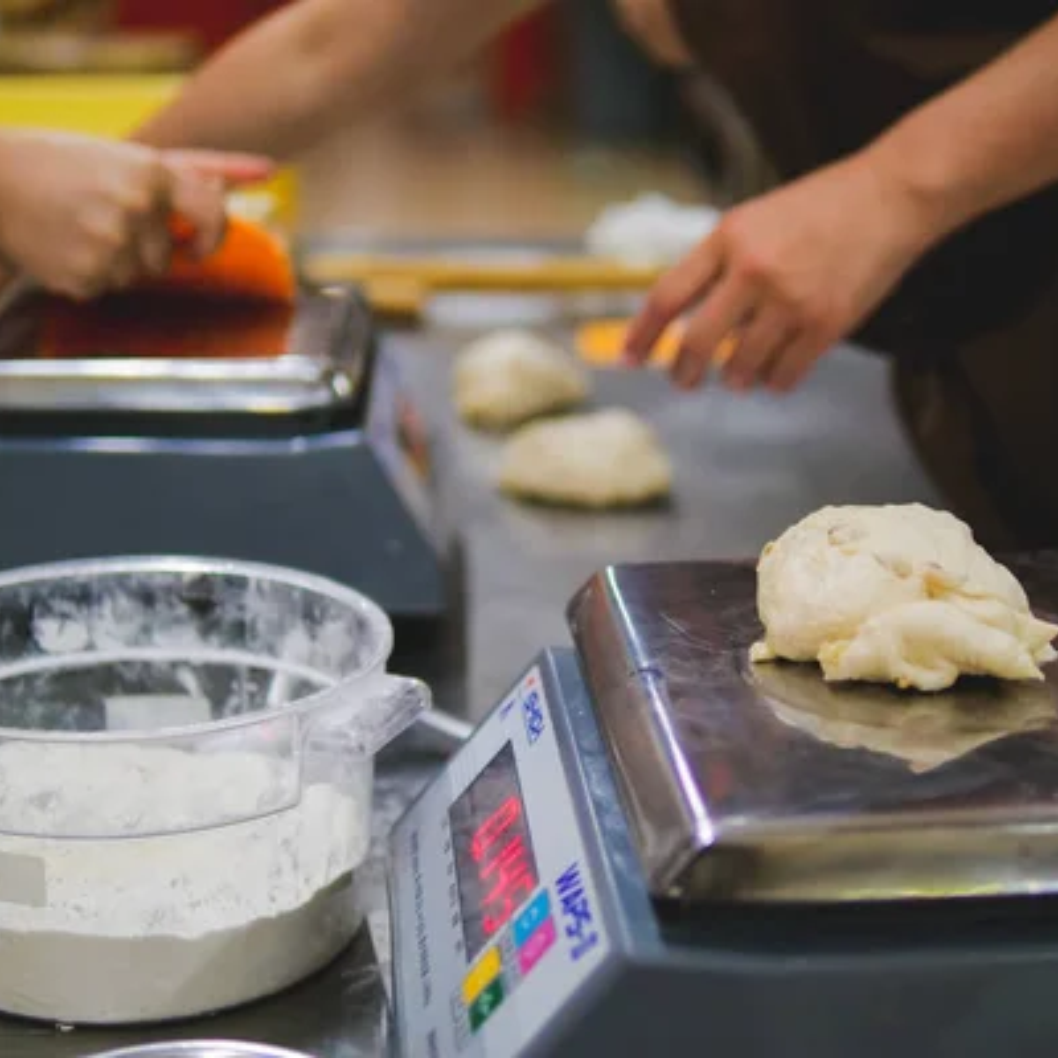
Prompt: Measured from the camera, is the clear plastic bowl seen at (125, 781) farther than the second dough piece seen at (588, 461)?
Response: no

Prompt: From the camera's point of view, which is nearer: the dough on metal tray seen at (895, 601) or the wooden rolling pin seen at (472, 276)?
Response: dough on metal tray

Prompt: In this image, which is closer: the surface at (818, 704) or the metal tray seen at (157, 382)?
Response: surface at (818, 704)

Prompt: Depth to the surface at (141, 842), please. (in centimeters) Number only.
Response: 102.8

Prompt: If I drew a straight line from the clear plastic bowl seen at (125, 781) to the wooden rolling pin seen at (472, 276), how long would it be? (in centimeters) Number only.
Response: 119.8

